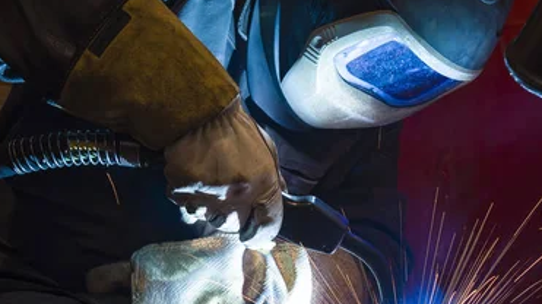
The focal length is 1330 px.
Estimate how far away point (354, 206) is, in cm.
148.4
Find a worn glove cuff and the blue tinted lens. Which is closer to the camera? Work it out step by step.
Worn glove cuff: pixel (146, 76), depth ≈ 112.3 cm
Blue tinted lens: pixel (392, 73), depth ≈ 126.7 cm
Depths: 112.3 < 126.7
Closer: worn glove cuff
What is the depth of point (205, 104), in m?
1.140
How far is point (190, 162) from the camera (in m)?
1.146
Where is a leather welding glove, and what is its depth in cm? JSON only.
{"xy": [178, 116], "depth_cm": 113.2}
